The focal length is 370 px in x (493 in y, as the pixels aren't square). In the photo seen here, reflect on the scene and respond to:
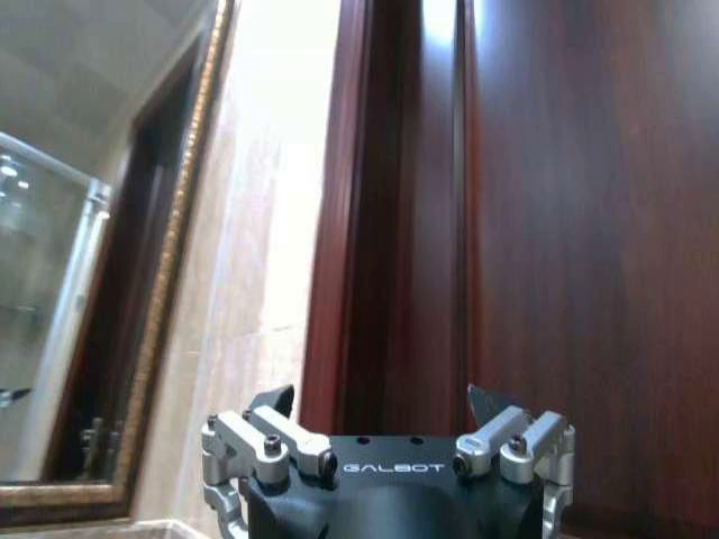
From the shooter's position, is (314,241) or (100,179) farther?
(100,179)

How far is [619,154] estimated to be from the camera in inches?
17.62

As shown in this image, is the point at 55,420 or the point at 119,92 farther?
the point at 119,92

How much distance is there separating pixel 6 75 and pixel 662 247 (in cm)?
268.7

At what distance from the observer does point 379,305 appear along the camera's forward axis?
1.938 feet

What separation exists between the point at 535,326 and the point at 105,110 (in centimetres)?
230.9

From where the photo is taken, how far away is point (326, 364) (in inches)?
20.48

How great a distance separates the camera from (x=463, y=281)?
537 mm

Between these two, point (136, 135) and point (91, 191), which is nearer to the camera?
point (136, 135)

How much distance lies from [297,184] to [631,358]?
0.580m

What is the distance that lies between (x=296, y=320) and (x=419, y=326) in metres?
0.211

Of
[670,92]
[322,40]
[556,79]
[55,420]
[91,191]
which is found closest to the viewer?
[670,92]

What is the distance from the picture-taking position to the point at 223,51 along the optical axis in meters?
0.906

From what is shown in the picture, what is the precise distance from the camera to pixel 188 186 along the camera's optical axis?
0.804 meters

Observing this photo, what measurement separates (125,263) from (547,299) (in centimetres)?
169.3

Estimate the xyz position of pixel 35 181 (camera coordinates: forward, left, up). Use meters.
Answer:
(1.853, 1.697, 0.343)

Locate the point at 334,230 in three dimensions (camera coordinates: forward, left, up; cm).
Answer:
(57.9, 5.0, 4.9)

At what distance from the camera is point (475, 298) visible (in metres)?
0.518

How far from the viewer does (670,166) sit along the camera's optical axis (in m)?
0.410

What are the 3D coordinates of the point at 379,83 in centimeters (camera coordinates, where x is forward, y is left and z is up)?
(68.0, -2.4, 26.2)

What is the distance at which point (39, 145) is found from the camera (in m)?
1.735

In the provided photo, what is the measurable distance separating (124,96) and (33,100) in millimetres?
563

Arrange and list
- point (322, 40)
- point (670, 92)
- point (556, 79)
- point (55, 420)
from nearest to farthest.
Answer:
1. point (670, 92)
2. point (556, 79)
3. point (322, 40)
4. point (55, 420)
